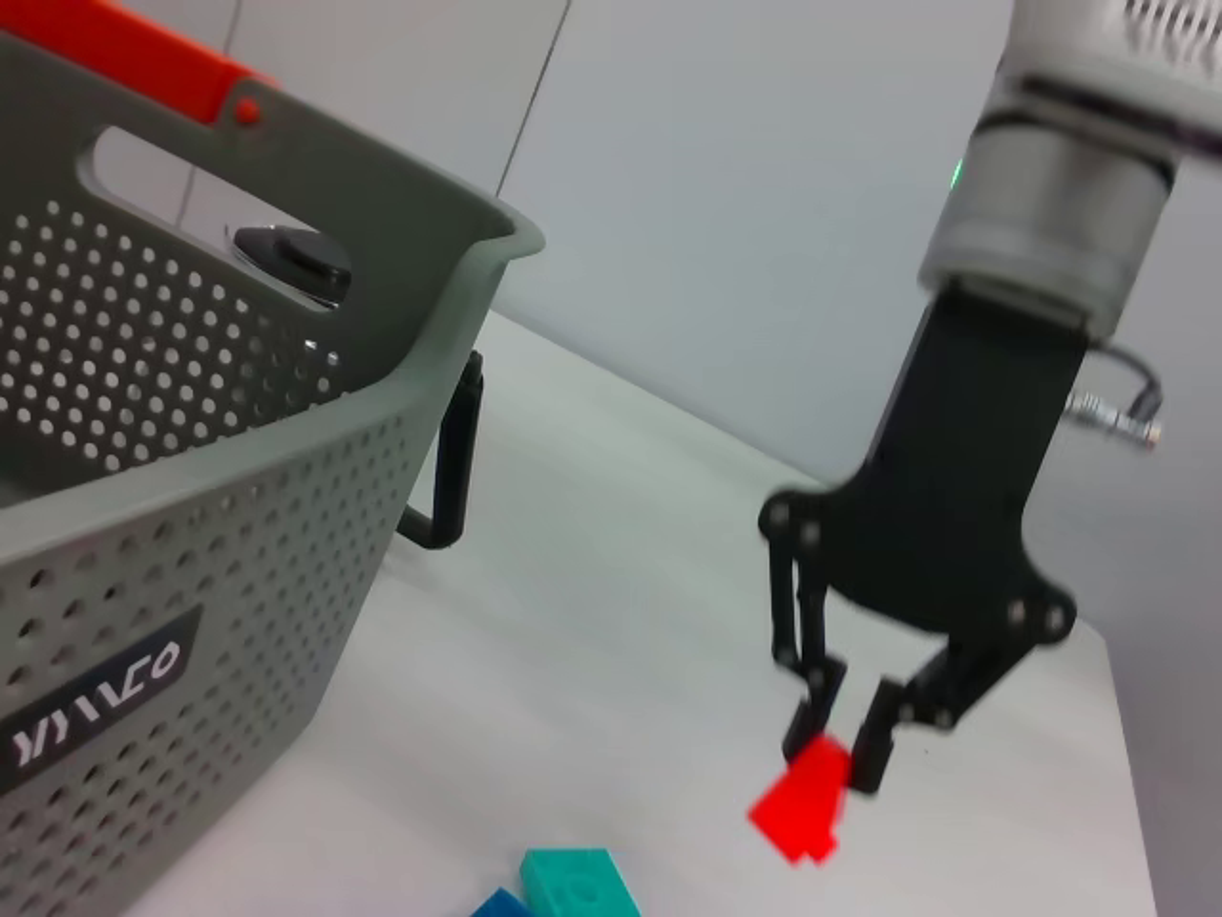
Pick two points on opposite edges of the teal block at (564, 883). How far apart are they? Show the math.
True span: about 3.3 cm
Endpoints: (524, 883), (623, 883)
Span in pixels = 623 - 524 = 99 px
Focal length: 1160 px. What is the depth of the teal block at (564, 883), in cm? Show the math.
Distance from the camera = focal length * true span / span in pixels = 1160 * 3.3 / 99 = 38.7 cm
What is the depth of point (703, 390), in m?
0.950
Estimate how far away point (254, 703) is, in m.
0.320
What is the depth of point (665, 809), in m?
0.455
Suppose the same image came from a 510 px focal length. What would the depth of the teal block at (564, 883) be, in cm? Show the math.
Distance from the camera = focal length * true span / span in pixels = 510 * 3.3 / 99 = 17.0 cm
